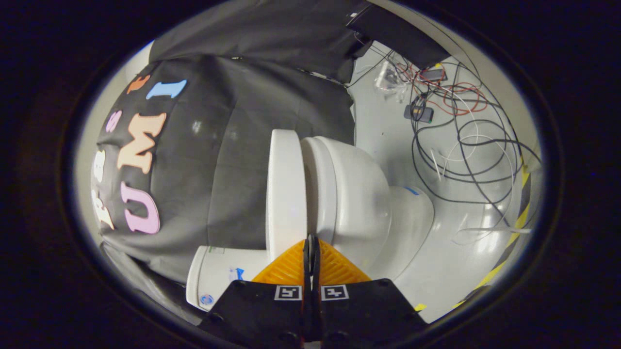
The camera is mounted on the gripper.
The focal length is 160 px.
(1) How far from the camera would you say the point at [228, 78] is?
Solution: 24.4 in
(2) Tell me the distance from the camera to the pale floor at [383, 131].
Solution: 23.4 in
(3) How far apart, point to point, are the tank at [218, 276] and the point at [228, 78]?
Solution: 41.5 in
(4) Which one is less deep in the scene, the black cloth wall at [203, 160] or the tank at [218, 276]?
Solution: the tank
(5) distance from camera to the point at [232, 264]?
Solution: 14.5 in
(6) Which has the larger depth value, the point at [232, 123] or the point at [349, 136]?
Solution: the point at [349, 136]
(7) What is the depth value of the point at [237, 198]?
Solution: 25.6 in
(8) Range to the point at [210, 129]?
Solution: 23.6 in
